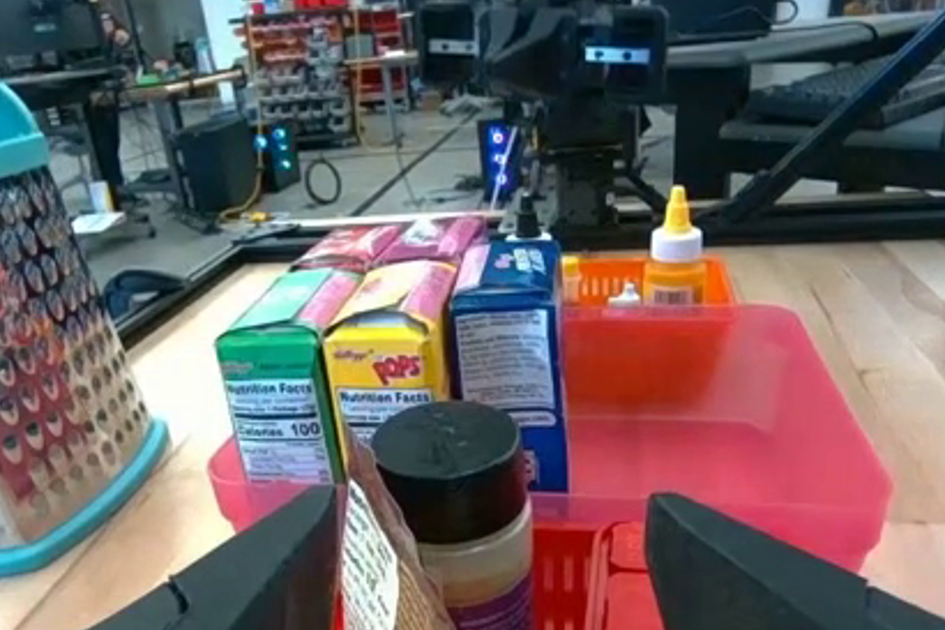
- Aligning with the dark-lidded jar @ (462, 573). Lateral correction? Vertical correction? Report lengths in millimeters. Digits only. Positive means right and down.
= [-1, +51]
- From the camera, how far is the dark-lidded jar @ (462, 573)? Report lengths in millimeters. Digits only.
= 186
